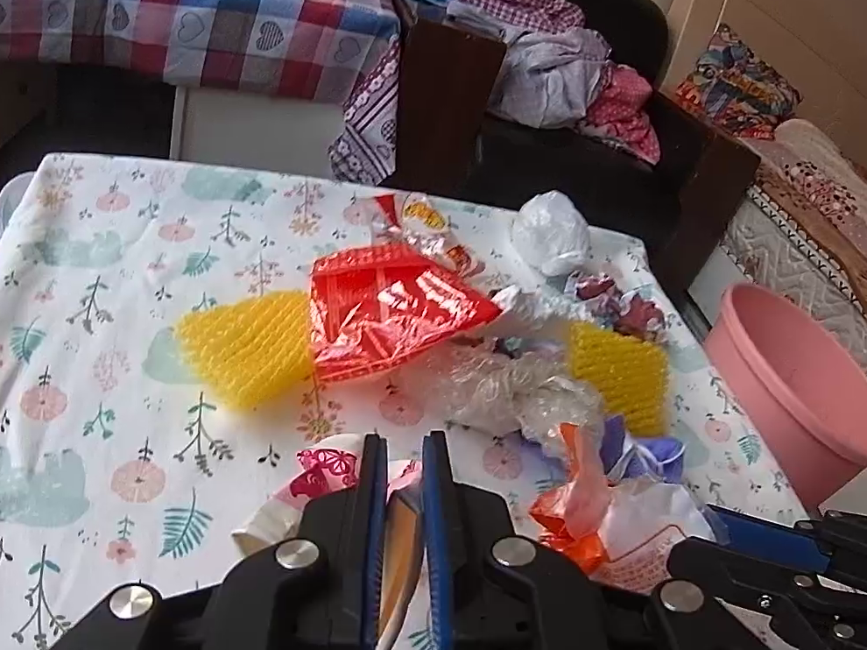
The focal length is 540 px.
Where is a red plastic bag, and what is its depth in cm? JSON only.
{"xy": [378, 303], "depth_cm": 25.9}
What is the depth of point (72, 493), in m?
0.179
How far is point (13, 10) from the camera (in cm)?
71.9
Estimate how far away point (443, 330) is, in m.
0.243
